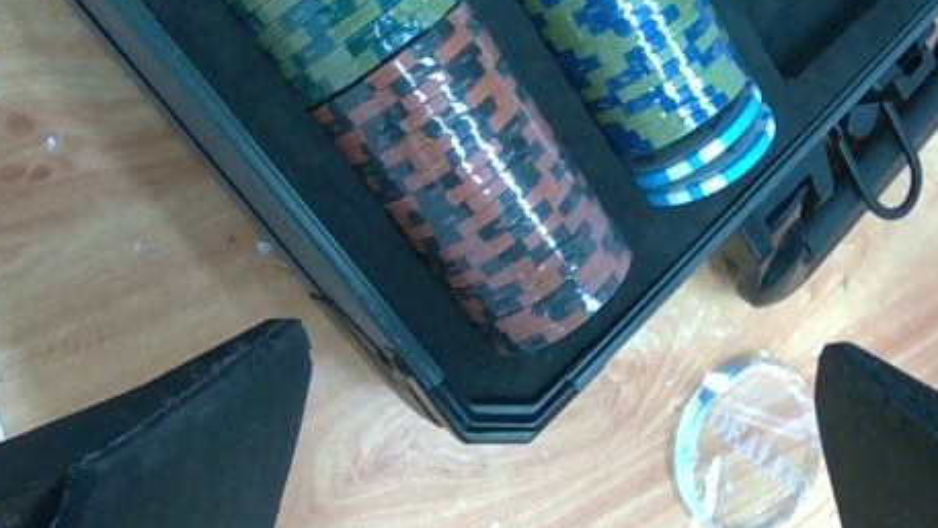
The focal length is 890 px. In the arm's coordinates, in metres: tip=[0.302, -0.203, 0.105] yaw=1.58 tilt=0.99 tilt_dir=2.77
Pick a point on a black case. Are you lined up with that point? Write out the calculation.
Black case: at (828, 19)
Where the gripper would land if it went straight down: (452, 331)
Error right in the image ≈ 0.113 m
Error up in the image ≈ 0.084 m
Image right, in the arm's axes = (cos(yaw), sin(yaw)) = (cos(1.58), sin(1.58)) = (-0.009, 1.000)
Image up, in the arm's axes = (-sin(yaw), cos(yaw)) = (-1.000, -0.009)
Move = error right * image right + error up * image up = 0.113 * (-0.009, 1.000) + 0.084 * (-1.000, -0.009) = (-0.085, 0.112) m
Target = tip + move = (0.302, -0.203) + (-0.085, 0.112) = (0.217, -0.091) m
Distance to move = sqrt((-0.085)^2 + 0.112^2) = 0.141 m
Lined up (within 0.02 m)? 0.141 >= 0.02, so no
